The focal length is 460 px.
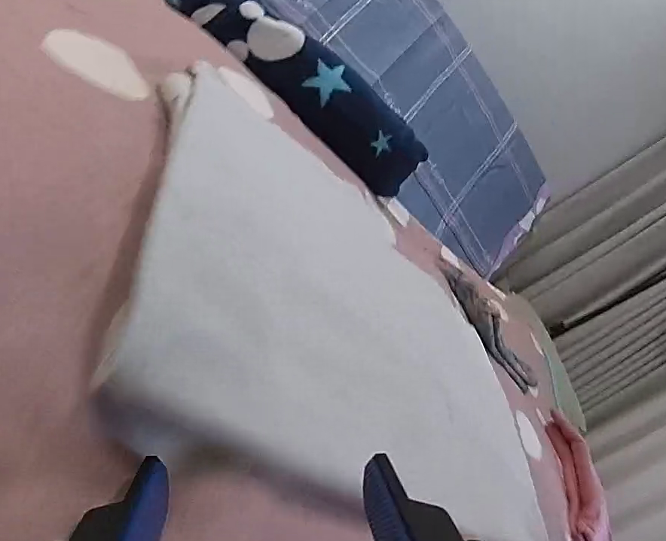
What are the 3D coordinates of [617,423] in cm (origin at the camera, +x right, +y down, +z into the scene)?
(93.2, 43.8, 123.6)

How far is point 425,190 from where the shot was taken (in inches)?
50.33

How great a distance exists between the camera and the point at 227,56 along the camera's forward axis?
426 mm

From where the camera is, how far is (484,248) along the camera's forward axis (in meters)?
1.470

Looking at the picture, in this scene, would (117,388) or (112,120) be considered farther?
(112,120)

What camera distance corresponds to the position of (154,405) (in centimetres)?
11.0

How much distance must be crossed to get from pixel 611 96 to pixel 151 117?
186.8cm

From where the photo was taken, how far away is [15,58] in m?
0.153

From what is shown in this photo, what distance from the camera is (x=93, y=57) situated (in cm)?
20.7

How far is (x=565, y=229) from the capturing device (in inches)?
68.78

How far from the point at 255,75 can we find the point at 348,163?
0.146 m

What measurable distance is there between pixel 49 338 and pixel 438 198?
1291mm

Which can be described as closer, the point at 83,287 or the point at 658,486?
the point at 83,287

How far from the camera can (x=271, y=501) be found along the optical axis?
12.8 centimetres

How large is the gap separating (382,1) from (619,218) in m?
1.217

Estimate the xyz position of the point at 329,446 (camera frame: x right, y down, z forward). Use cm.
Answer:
(0.0, 6.5, 16.4)

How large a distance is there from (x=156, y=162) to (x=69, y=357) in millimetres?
113

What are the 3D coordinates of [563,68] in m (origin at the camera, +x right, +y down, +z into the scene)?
(0.835, -0.747, 1.414)

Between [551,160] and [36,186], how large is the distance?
1.850 meters

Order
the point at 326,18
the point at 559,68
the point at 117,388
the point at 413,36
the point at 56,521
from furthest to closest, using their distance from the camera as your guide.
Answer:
the point at 559,68 > the point at 413,36 > the point at 326,18 > the point at 117,388 > the point at 56,521

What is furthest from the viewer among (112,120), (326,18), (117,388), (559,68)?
(559,68)

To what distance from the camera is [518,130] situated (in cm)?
142.3

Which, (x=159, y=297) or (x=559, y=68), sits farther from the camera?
(x=559, y=68)
